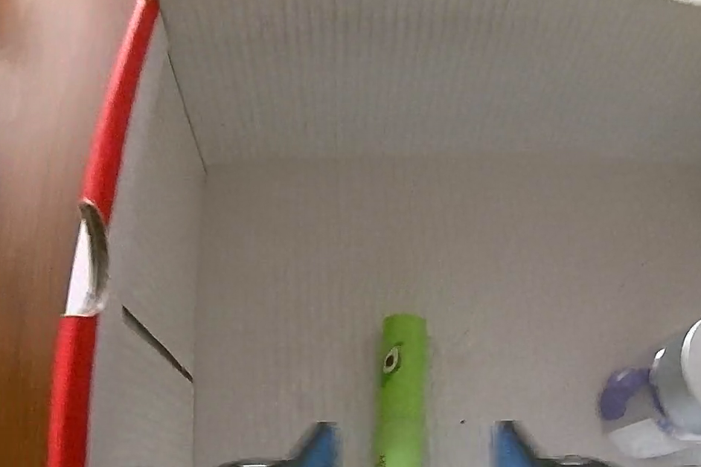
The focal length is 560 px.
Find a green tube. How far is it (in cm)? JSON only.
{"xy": [399, 424], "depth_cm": 19.2}
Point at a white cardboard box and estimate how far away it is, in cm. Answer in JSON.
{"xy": [460, 105], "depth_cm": 22.0}
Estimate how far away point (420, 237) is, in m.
0.235
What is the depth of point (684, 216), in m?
0.257
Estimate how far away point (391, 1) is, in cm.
17.0
